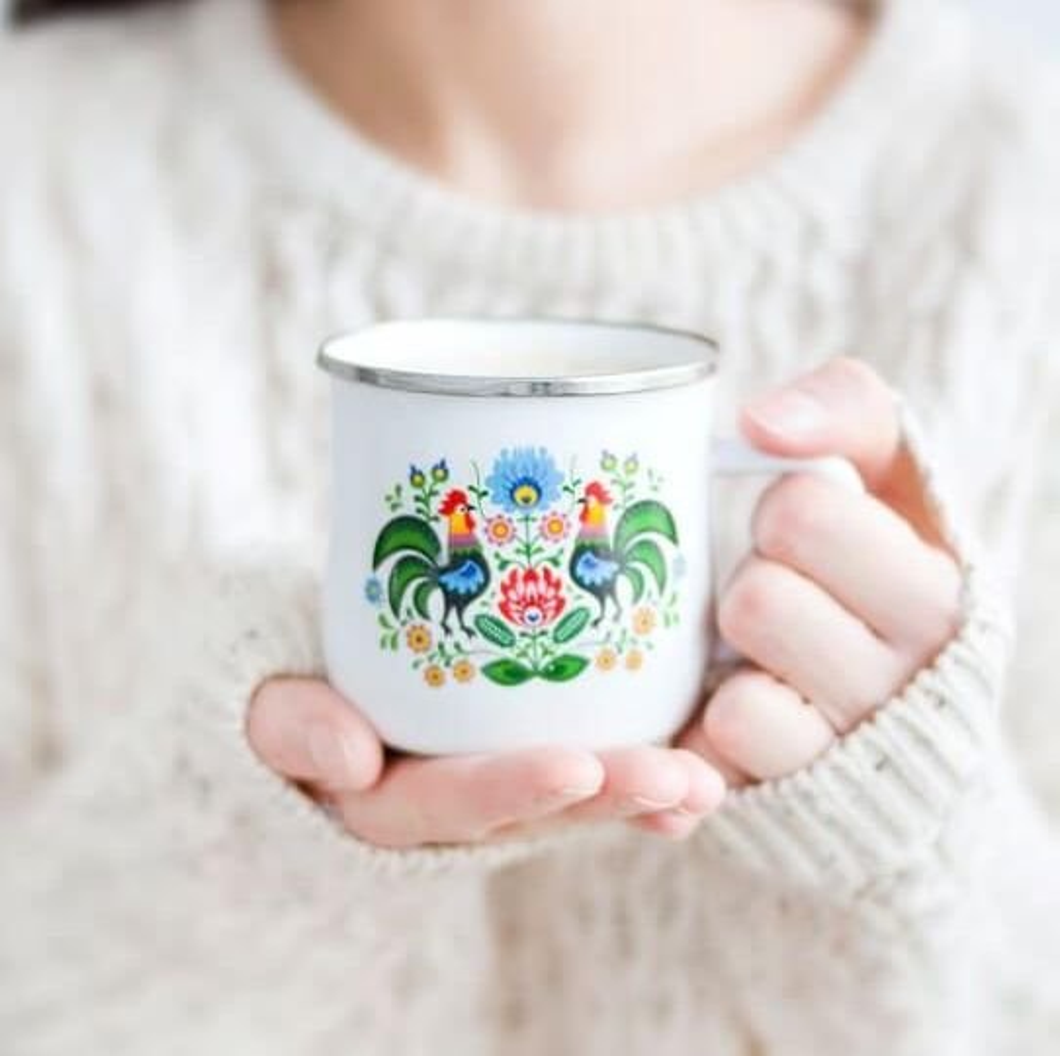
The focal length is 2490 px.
Looking at this photo, is point (1035,884) or the silver metal rim seen at (529,384) farther from where the picture was taken? -> Between point (1035,884) and the silver metal rim seen at (529,384), the one lying at greater depth is point (1035,884).
Camera-to-white enamel mug seen at (527,530) range, in cm? -> The white enamel mug seen at (527,530) appears at a camera distance of 50.3 cm.
Please tell me the depth of point (626,675) as seen from the camera. In cm, please. -> The distance from the camera to point (626,675) is 52.0 cm.
Find the depth of point (339,681). In cm, please. -> Point (339,681) has a depth from the camera of 54.0 cm.
Point (372,352) is how far from the camera, in cm? -> Point (372,352) appears at a camera distance of 55.5 cm.
